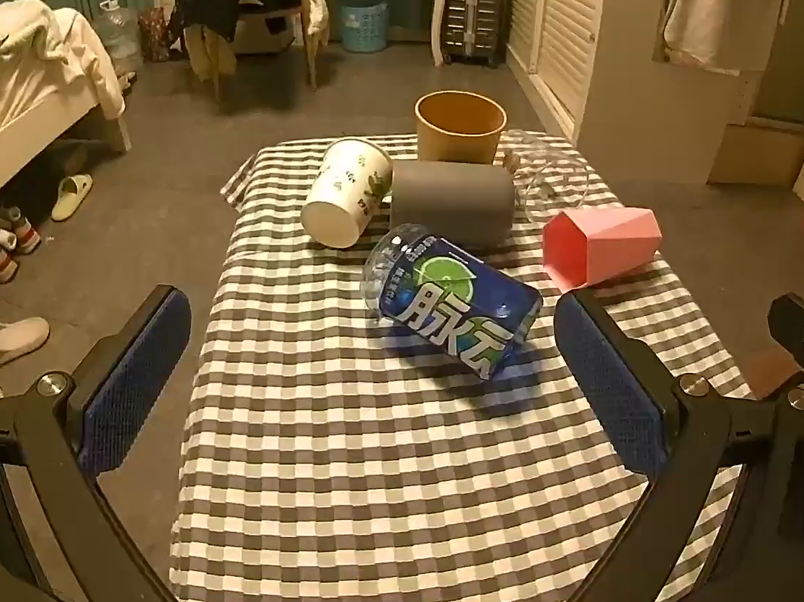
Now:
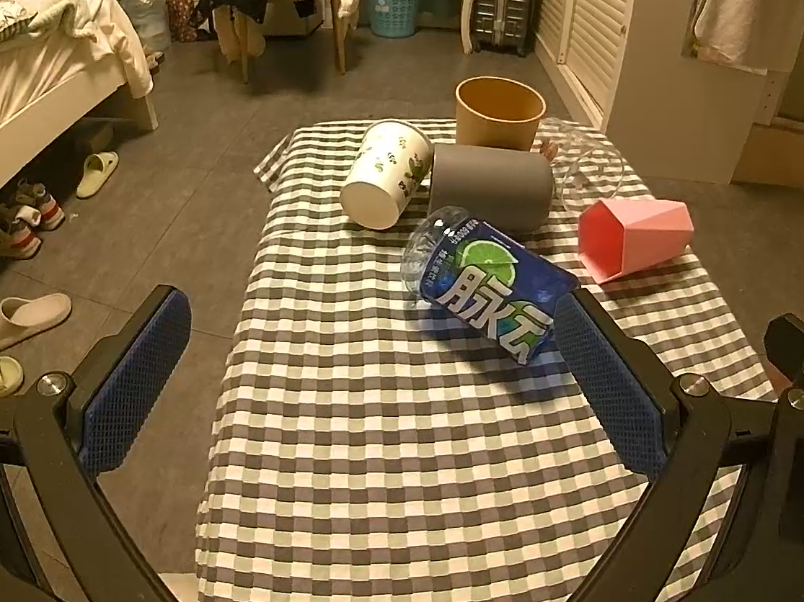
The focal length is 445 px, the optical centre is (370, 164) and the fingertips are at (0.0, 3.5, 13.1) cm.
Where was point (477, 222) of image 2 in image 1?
[435, 239]
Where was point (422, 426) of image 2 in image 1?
[386, 443]
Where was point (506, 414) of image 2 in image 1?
[472, 429]
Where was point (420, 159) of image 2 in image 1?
[379, 176]
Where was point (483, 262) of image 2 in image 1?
[441, 279]
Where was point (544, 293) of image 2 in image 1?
[503, 308]
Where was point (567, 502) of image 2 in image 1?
[538, 515]
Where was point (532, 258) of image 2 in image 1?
[490, 273]
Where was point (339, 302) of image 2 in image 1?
[301, 321]
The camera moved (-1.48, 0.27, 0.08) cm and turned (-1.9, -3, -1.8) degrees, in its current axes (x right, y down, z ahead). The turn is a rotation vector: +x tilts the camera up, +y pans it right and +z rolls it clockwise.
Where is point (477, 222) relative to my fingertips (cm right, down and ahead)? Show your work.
In image 1: (435, 239)
Lens distortion: too large to triangulate
Depth: about 28.9 cm
Right of the camera: about 7.2 cm
Down from the camera: about 3.9 cm
From the fingertips = (right, down, depth) - fingertips = (7.2, 3.9, 28.9) - (0.0, 3.5, 13.1) = (7.2, 0.4, 15.8) cm
If I closed now, would that point be between the fingertips? no
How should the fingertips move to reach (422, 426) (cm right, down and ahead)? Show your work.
In image 1: (386, 443)
Lens distortion: too large to triangulate
Depth: about 23.2 cm
Right of the camera: about 3.1 cm
Down from the camera: about 15.7 cm
From the fingertips = (right, down, depth) - fingertips = (3.1, 15.7, 23.2) - (0.0, 3.5, 13.1) = (3.1, 12.2, 10.1) cm
If I closed now, would that point be between the fingertips? no
